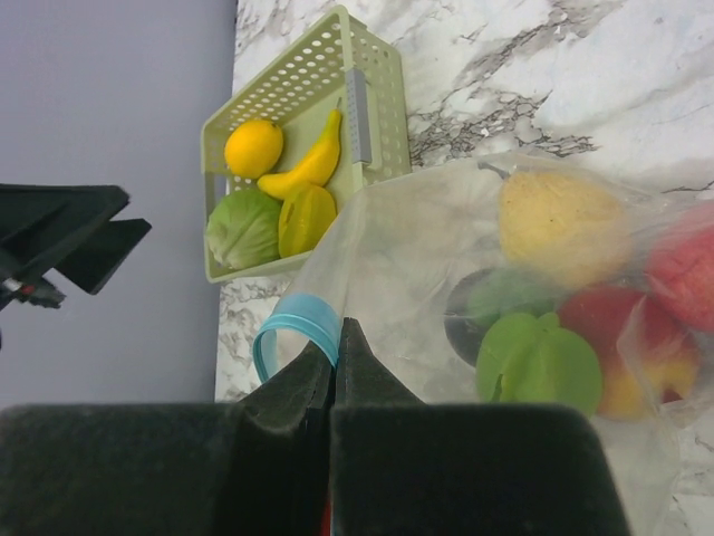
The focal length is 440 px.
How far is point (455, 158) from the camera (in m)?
0.381
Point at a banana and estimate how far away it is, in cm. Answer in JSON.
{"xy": [316, 168], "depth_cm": 47.7}
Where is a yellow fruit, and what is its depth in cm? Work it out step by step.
Pixel: (253, 145)
Opposite edges: (253, 120), (253, 178)
Size in pixels = 178 - 120 = 58 px
Actual size ≈ 7.1 cm
Depth = focal length × actual size / size in pixels = 440 × 7.1 / 58 = 53.9 cm
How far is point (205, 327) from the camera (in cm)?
74.7
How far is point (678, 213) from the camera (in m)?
0.261
